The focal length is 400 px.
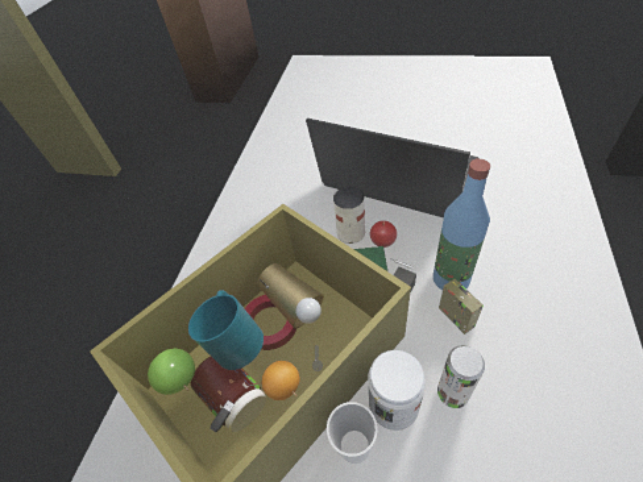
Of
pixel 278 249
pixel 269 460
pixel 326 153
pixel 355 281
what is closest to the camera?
pixel 269 460

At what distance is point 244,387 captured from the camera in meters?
0.64

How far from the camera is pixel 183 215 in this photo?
2.28m

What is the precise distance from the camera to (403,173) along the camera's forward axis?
2.823ft

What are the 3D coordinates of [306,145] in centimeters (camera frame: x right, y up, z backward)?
(-4.4, 27.9, -116.4)

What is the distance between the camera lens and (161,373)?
0.62m

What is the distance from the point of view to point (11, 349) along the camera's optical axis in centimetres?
183.3

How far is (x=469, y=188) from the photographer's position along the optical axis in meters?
0.62

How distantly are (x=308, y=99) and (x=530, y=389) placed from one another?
1050 millimetres

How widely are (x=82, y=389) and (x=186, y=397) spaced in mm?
1255

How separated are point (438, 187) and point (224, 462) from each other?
0.65 metres

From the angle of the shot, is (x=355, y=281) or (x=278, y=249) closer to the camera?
(x=355, y=281)

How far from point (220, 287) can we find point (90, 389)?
1311 mm

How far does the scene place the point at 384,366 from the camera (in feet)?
1.93

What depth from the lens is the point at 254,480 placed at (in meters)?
0.53

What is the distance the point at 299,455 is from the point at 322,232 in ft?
1.19

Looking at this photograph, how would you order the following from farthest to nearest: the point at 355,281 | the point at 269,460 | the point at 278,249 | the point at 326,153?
the point at 326,153, the point at 278,249, the point at 355,281, the point at 269,460

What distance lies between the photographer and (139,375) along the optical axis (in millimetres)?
703

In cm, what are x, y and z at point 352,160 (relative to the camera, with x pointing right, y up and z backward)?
(7.0, 18.4, -90.2)

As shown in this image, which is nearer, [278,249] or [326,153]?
[278,249]

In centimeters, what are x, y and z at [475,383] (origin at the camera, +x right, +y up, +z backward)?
(22.4, -20.8, -58.1)

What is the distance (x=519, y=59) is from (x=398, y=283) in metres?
1.14
